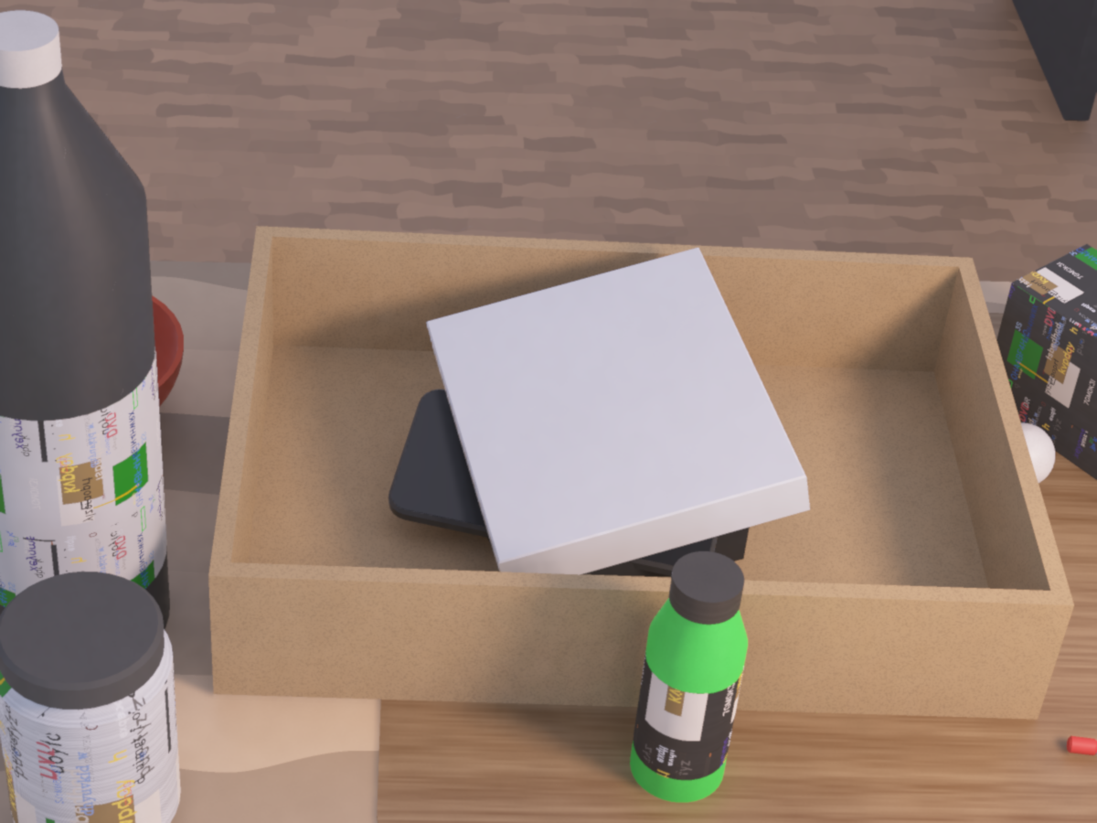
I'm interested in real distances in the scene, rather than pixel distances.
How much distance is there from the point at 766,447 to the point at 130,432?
11.39 inches

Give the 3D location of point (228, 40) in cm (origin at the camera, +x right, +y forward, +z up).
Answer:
(-42.7, 288.5, 49.4)

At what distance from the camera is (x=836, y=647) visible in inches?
38.21

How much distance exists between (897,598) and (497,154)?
183.0 cm

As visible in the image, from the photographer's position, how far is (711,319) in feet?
3.497

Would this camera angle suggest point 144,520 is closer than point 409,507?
Yes

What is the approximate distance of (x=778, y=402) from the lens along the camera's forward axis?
3.819 feet

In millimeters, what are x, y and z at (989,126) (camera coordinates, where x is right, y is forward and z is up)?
(582, 2856, 376)

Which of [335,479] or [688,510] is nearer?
[688,510]

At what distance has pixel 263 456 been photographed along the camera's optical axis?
110.1 centimetres

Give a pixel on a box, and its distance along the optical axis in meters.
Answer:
(613, 419), 1.025 meters

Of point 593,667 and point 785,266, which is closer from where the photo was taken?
point 593,667

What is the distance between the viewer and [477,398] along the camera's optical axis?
1.051m

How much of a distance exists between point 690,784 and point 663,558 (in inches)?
5.12

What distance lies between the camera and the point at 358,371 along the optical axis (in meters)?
1.159

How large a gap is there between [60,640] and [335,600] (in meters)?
0.135

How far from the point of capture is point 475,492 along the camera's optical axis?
3.460 ft

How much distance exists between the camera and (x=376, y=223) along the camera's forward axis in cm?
258.9

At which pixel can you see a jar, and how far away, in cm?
[88,703], 84.1 cm
